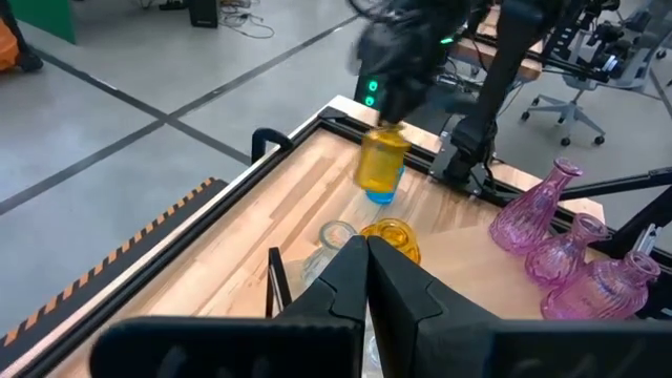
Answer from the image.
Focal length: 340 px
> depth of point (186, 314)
about 50 cm
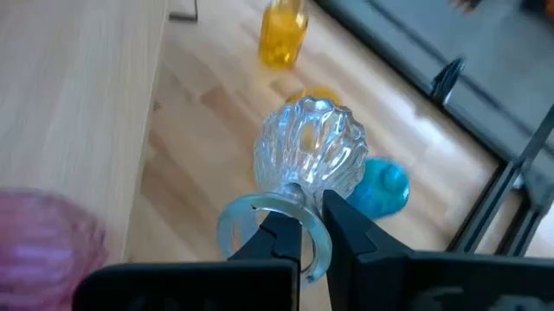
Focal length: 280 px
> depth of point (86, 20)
about 23 cm
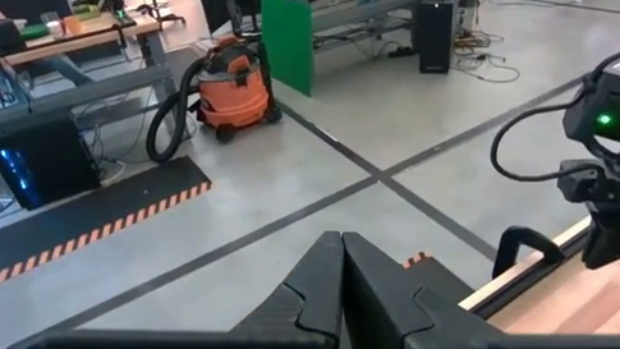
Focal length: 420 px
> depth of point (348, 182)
about 240 cm
